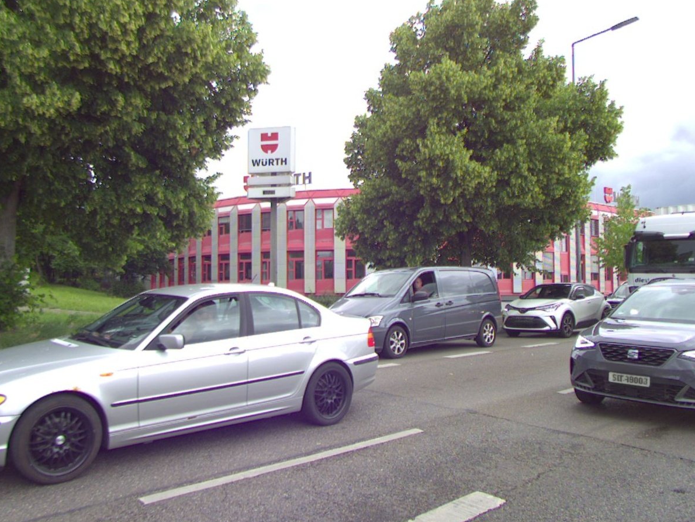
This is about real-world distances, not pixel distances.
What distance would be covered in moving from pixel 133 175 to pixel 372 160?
1217cm

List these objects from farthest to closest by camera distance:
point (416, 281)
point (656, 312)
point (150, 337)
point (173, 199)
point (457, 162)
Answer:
point (457, 162) > point (416, 281) > point (173, 199) > point (656, 312) > point (150, 337)

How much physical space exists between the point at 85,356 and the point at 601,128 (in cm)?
1904

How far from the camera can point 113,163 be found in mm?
11383

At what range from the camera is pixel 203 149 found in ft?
42.2

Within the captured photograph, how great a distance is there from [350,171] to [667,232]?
452 inches

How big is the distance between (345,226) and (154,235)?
10.1 m

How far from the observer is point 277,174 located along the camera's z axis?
26.8 meters

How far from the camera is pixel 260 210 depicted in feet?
137

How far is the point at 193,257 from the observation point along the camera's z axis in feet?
157

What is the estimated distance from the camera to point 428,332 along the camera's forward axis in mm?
12258

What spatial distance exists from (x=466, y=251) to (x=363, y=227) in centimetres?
420

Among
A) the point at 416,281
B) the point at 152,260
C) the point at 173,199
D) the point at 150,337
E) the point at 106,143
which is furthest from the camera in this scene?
the point at 152,260

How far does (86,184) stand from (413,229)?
10.9m

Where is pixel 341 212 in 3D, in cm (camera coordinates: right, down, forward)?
(-26, -171, 2132)

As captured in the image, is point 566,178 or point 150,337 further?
point 566,178

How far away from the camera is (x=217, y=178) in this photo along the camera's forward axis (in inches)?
513

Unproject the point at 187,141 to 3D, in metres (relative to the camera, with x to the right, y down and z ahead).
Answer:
(-3.13, -2.24, 11.14)

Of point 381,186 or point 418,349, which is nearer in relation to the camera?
point 418,349

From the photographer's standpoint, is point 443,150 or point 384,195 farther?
point 384,195

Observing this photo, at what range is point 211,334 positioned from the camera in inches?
221

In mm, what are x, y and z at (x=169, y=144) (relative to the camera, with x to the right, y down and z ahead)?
(-3461, -2177, 11049)

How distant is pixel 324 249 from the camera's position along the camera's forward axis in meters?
40.4
